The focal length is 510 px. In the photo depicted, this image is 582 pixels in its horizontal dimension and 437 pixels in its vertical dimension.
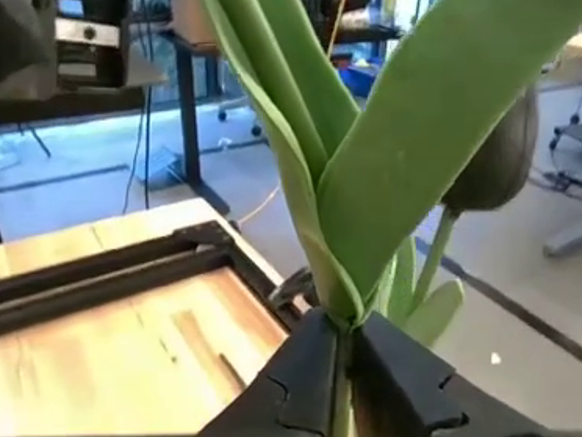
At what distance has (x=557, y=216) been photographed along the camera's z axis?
8.387 feet

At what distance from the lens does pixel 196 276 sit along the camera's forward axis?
60.4cm

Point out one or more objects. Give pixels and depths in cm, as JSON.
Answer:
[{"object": "long leaves", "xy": [416, 135], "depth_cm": 9.3}]

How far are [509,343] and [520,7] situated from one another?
186.6 cm

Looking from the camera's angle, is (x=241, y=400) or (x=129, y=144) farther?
(x=129, y=144)

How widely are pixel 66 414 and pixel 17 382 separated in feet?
0.217

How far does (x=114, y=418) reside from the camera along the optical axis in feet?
1.386

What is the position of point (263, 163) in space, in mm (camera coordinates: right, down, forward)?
(-158, -317, 3006)

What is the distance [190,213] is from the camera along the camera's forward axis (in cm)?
72.8

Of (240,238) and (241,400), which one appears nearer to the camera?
(241,400)

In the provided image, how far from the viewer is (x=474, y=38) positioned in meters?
0.090

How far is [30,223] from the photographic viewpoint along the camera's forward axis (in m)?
2.278

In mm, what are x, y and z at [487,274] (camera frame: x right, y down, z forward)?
(823, 237, 2099)

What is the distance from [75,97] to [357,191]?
32.20 inches

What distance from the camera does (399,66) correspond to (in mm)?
93

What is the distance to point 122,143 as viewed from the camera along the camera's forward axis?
10.308 feet

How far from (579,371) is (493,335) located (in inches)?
11.33

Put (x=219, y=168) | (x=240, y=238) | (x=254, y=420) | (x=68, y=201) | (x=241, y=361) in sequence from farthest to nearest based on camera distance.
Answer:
(x=219, y=168) → (x=68, y=201) → (x=240, y=238) → (x=241, y=361) → (x=254, y=420)
